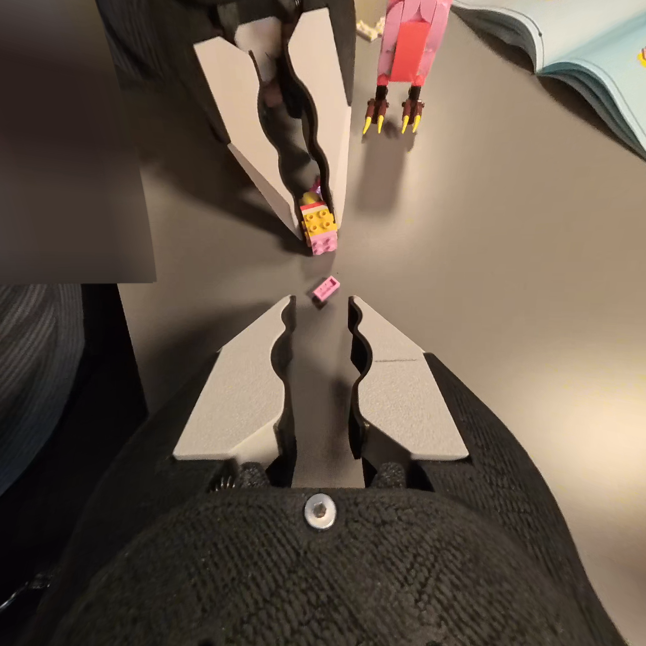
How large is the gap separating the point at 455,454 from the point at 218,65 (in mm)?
189

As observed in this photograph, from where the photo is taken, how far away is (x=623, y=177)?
0.182 meters

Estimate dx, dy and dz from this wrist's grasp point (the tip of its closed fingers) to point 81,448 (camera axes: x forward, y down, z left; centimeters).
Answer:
(6.4, 11.4, 19.3)

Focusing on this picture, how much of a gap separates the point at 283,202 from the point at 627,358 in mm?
210

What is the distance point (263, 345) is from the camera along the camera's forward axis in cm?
9.8

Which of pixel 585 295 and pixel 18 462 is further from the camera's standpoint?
pixel 18 462

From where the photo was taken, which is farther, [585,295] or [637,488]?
[585,295]

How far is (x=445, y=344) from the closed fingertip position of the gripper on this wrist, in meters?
0.075

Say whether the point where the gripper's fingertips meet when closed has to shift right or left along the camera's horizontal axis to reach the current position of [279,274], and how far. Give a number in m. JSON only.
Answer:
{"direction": "left", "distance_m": 0.028}

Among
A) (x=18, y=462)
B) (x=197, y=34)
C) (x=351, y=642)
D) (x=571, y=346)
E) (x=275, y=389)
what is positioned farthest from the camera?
(x=18, y=462)

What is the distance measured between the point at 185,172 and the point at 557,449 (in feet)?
0.956

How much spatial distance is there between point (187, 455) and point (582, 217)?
24.9 cm

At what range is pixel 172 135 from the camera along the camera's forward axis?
0.216 metres

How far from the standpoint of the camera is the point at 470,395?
3.07 inches

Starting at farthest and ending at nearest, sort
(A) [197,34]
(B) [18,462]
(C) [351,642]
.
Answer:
(B) [18,462], (A) [197,34], (C) [351,642]

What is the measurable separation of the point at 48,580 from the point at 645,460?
452 mm

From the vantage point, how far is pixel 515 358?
151mm

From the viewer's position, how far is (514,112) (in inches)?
8.07

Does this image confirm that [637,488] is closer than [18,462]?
Yes

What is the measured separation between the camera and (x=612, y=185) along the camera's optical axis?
7.13 inches

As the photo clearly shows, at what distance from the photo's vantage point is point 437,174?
0.629 feet

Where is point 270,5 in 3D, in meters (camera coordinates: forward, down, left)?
(0.132, -0.155, 0.026)

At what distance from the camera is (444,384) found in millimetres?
82

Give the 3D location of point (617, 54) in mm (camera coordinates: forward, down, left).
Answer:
(192, -190, -209)

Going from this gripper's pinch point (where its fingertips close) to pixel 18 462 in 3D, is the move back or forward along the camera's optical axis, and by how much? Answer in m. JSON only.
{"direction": "forward", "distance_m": 0.043}

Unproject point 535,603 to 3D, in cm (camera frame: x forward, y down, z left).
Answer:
(4.0, 4.1, -3.1)

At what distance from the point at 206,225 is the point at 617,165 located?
0.286 metres
